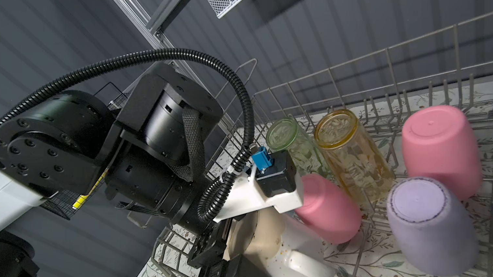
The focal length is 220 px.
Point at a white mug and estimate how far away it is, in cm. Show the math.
Position in the image: (275, 241)
Edges: (269, 274), (301, 223)
Span in pixels = sqrt((301 - 269)^2 + (274 - 223)^2) = 60 px
Actual span ≈ 6.8 cm
Depth = focal length * actual span / span in pixels = 220 * 6.8 / 60 = 24.9 cm
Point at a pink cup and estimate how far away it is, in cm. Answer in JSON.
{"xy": [440, 145], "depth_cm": 23.7}
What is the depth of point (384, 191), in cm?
34.7
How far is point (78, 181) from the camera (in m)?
0.183
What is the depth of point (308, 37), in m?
0.554
